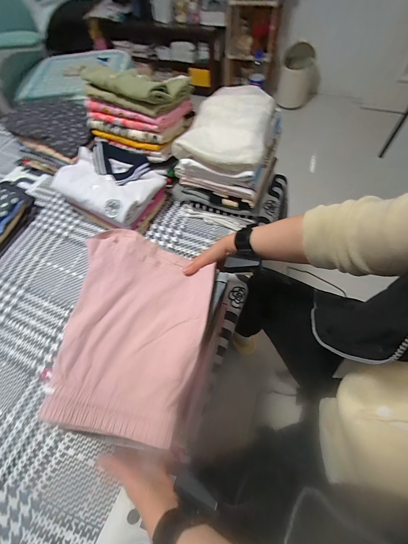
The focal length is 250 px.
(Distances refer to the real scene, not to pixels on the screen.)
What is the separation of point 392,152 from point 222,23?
987mm

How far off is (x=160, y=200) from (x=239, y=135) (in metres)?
0.268

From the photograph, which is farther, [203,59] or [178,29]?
[203,59]

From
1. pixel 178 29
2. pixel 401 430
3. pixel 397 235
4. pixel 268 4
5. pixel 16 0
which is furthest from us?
pixel 178 29

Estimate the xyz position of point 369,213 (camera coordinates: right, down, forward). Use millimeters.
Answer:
(198, -70, 294)

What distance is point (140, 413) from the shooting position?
1.146 feet

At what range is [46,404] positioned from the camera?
1.088ft

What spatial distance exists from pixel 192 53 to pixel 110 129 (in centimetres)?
97.8

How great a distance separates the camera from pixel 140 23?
1.183 meters

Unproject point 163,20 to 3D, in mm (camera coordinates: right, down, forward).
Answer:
(-185, -1161, 1140)

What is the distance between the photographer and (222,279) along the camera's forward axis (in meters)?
0.491

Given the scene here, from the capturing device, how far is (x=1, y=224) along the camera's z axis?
639 mm

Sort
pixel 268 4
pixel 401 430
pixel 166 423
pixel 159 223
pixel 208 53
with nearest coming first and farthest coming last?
1. pixel 401 430
2. pixel 166 423
3. pixel 159 223
4. pixel 268 4
5. pixel 208 53

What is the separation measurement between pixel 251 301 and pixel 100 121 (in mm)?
605

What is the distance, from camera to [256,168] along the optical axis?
0.534m

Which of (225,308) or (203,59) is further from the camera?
(203,59)

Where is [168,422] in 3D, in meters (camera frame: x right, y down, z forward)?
(-0.048, 0.207, 0.339)

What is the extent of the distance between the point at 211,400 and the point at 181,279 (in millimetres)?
254

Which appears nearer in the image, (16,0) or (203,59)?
(16,0)

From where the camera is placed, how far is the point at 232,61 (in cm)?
127.4

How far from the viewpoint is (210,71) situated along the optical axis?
4.392 feet

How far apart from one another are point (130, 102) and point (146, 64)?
109.0cm

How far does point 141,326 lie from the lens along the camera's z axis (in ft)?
1.360
